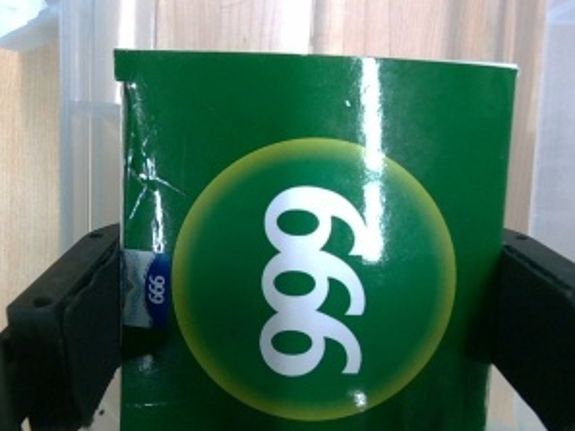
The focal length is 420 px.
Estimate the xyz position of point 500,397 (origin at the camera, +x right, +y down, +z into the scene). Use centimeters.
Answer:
(11.7, 10.0, 23.7)

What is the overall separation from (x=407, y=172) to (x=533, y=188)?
0.624ft

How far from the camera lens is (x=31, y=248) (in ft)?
0.631

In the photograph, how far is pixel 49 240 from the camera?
193 mm

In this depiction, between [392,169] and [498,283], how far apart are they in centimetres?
3.1

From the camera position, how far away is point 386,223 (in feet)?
0.255

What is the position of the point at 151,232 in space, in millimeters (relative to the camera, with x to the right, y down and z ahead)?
(-25, 3, 76)

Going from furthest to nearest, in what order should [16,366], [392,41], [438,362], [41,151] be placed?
[392,41]
[41,151]
[438,362]
[16,366]

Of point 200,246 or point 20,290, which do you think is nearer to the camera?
point 200,246

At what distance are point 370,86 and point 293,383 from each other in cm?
5.7

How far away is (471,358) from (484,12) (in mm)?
201

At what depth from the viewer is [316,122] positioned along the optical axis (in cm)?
7.5

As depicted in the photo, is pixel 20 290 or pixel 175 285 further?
pixel 20 290

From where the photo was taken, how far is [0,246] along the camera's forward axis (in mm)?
190

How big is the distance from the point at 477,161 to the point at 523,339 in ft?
0.109

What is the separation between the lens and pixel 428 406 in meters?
0.083

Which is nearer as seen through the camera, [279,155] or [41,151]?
[279,155]

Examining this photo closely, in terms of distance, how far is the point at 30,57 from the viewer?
18.6 cm

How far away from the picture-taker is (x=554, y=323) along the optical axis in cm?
7.1

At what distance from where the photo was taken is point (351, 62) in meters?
0.074

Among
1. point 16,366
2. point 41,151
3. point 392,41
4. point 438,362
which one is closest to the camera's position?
point 16,366

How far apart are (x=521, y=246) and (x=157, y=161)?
2.81 inches

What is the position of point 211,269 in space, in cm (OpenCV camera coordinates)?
(-1.4, 1.0, 7.7)
